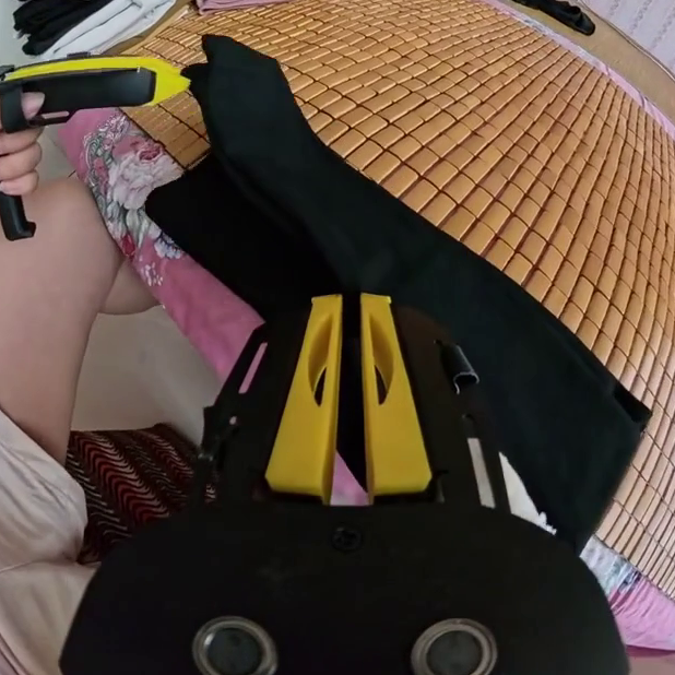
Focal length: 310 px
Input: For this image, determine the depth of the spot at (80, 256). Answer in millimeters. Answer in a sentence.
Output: The spot at (80, 256) lies at roughly 277mm from the camera.
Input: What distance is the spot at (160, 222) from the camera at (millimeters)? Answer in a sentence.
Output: The depth of the spot at (160, 222) is 252mm.
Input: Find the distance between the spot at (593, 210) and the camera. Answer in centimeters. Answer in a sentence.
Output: In camera coordinates, the spot at (593, 210) has a depth of 27.9cm.
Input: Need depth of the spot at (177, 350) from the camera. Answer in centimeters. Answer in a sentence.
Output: From the viewpoint of this photo, the spot at (177, 350) is 77.7cm away.
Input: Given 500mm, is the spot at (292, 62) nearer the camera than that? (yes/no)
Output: Yes
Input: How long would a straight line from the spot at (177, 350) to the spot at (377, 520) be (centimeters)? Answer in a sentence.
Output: The spot at (377, 520) lies at a distance from the spot at (177, 350) of about 85.2cm.
